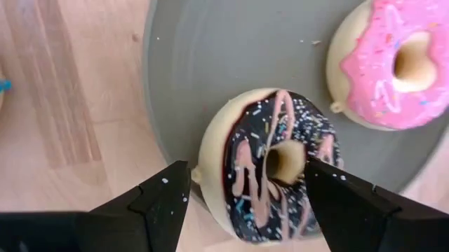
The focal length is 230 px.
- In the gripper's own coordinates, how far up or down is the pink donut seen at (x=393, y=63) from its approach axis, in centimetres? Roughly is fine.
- Move the gripper 4 cm up.
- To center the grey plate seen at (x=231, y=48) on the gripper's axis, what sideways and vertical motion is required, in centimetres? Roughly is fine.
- The gripper should go 1 cm left and 5 cm up.
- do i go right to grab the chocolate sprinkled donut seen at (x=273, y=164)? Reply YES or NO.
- YES
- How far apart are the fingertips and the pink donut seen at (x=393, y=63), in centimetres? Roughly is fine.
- Something like 10 cm.
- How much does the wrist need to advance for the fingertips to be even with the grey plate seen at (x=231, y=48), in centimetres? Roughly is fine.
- Something like 4 cm.
